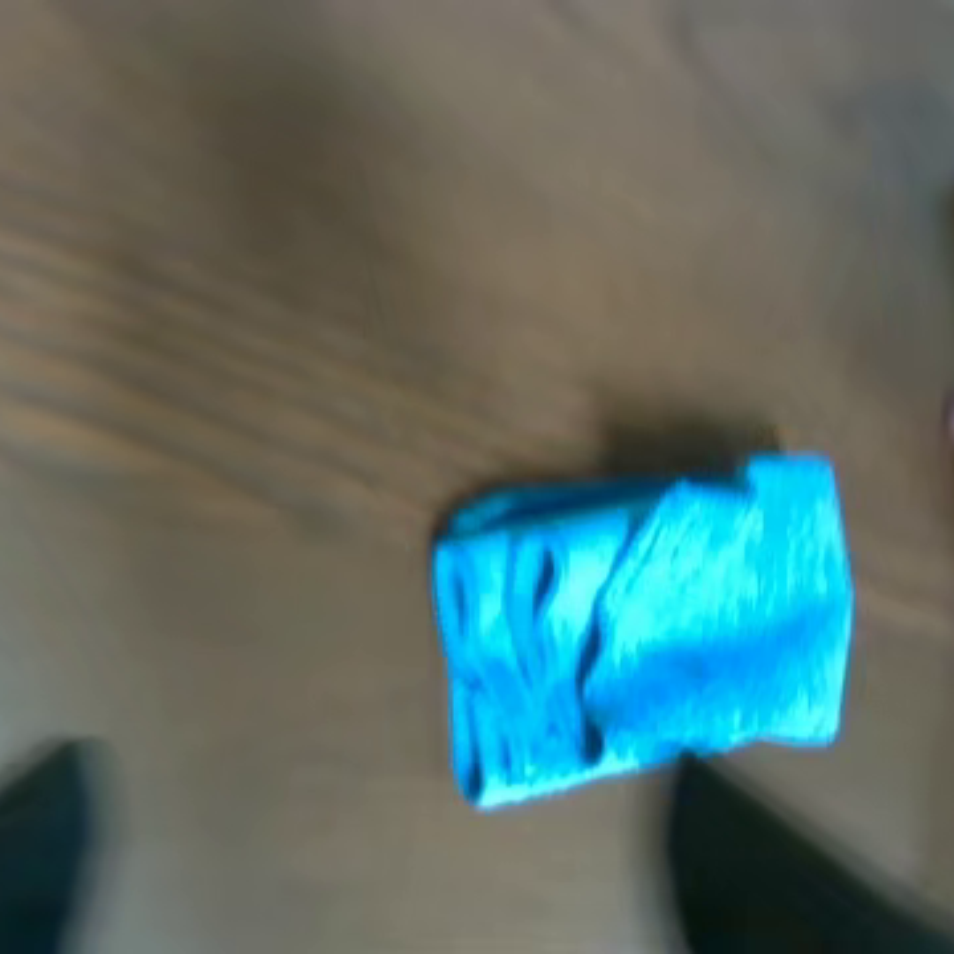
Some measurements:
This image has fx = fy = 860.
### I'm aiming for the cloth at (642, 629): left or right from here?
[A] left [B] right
B

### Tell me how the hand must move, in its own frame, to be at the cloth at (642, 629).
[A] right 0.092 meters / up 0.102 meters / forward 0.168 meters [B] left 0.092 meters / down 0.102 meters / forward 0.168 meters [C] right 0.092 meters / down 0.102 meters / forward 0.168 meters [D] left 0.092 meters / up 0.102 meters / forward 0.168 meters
C

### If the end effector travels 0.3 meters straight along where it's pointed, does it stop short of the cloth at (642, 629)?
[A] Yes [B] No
B

